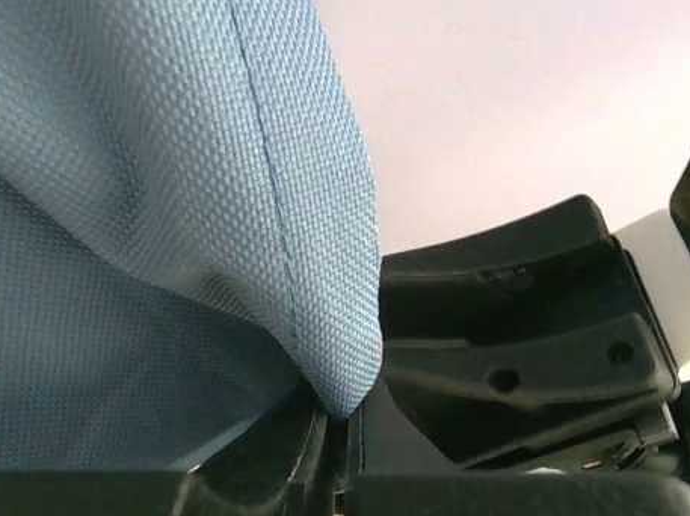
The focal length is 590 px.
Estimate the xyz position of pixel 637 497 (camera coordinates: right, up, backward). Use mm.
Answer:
(17, -14, -32)

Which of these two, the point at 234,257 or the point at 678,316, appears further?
the point at 678,316

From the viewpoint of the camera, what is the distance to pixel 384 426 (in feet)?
0.313

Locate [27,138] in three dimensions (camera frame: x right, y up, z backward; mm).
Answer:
(-51, 19, -99)

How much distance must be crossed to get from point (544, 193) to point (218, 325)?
60.5 cm

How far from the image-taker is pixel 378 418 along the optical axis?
10.0 centimetres

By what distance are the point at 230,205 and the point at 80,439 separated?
0.075 m

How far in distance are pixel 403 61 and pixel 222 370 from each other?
20.74 inches

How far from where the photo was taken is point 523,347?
0.169 metres

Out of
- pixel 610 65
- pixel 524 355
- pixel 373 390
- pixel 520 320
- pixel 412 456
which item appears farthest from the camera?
pixel 610 65

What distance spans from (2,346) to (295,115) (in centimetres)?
7.7

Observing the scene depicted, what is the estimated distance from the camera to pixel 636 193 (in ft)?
2.150

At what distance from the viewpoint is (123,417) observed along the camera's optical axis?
130 mm

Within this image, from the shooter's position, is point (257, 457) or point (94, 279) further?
point (94, 279)

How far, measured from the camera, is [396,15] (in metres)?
0.577

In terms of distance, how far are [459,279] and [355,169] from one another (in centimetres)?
9.5

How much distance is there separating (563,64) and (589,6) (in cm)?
5.5

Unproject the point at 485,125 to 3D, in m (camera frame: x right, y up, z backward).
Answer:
(0.150, 0.140, -0.631)

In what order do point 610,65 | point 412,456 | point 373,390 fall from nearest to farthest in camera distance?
point 412,456
point 373,390
point 610,65

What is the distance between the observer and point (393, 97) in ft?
2.048

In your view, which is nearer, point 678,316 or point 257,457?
point 257,457

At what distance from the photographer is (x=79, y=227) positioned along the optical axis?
107 mm

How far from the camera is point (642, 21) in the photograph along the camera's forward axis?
1.812 ft
